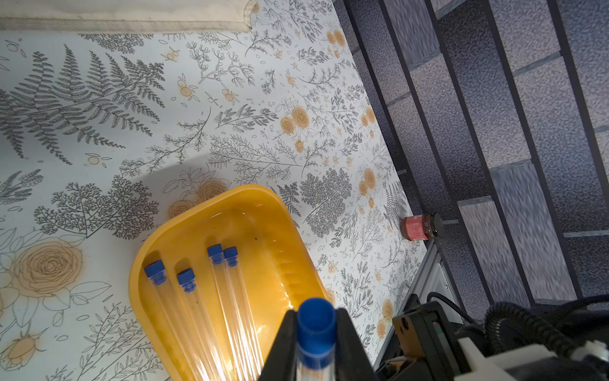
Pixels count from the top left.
the yellow tray at pixel x=285, y=252 camera depth - 312 mm
larger camera distance pixel x=364, y=108 or pixel x=120, y=87 - pixel x=364, y=108
extra depth of pixel x=446, y=367 over pixel x=276, y=362 - 84 mm
pixel x=352, y=219 z distance from camera - 473 mm
